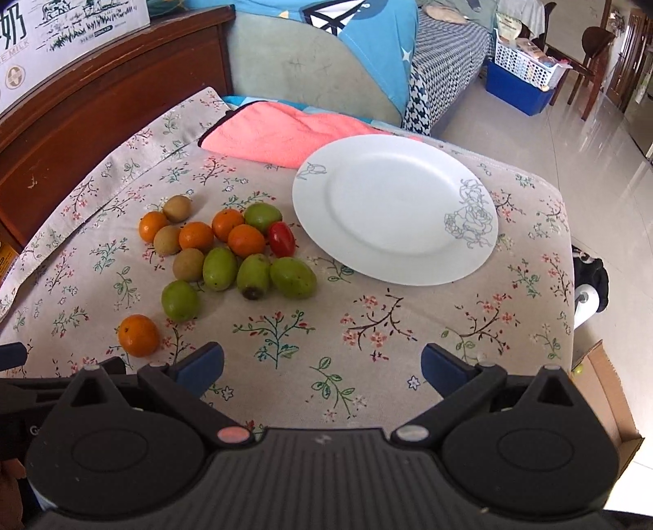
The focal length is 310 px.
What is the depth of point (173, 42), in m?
0.31
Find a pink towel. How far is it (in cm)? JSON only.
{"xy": [278, 131], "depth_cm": 33.7}
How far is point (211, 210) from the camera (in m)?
0.29
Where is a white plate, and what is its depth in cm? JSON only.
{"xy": [367, 196], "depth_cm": 29.4}
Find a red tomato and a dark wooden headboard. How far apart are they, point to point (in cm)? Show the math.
Red tomato: pixel (282, 239), depth ≈ 24.6 cm
Dark wooden headboard: pixel (102, 94), depth ≈ 26.6 cm
Gap in the image plane ≈ 32.7 cm
Depth gap = 26.6 - 24.6 = 2.0 cm
Distance = sqrt(gap in the image plane^2 + depth gap^2) = sqrt(32.7^2 + 2.0^2) = 32.8 cm
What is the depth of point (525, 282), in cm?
24.8
